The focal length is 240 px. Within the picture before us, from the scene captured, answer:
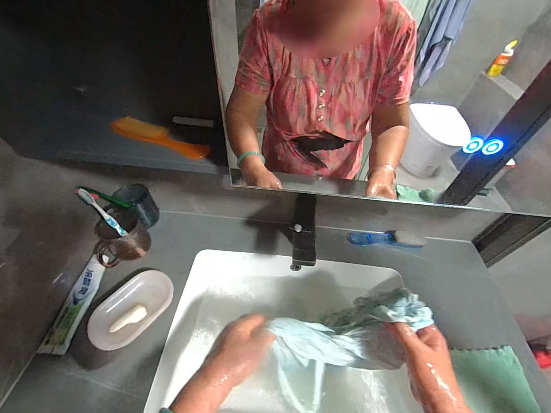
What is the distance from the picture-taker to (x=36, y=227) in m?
0.451

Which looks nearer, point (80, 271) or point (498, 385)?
point (498, 385)

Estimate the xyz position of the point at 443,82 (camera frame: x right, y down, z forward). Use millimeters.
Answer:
(1332, -985, 1898)

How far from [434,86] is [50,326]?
255.7cm

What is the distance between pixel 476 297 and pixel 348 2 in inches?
28.85

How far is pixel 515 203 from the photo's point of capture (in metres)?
1.673

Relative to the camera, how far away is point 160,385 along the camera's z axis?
43.8 cm

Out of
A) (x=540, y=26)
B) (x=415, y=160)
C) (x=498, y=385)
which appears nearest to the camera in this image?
(x=498, y=385)

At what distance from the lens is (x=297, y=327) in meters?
0.421

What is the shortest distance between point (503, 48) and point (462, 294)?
6.495 feet

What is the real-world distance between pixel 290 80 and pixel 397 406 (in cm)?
76.0

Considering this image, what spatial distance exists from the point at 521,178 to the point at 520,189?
0.076 metres

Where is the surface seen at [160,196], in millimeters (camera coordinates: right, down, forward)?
(-304, -25, 632)

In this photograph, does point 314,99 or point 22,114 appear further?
point 314,99

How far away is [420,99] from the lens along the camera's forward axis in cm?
201.1

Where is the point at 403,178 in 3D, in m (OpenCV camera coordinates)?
(1.156, -0.256, 2.158)

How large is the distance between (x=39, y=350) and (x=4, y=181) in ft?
1.065

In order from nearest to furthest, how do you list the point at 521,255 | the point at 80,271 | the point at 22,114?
the point at 22,114, the point at 80,271, the point at 521,255

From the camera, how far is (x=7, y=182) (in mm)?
385

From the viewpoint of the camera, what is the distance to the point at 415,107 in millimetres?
1917

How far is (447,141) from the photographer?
1.847m

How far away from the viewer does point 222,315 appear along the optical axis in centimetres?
61.8

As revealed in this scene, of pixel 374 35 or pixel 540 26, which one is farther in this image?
pixel 540 26
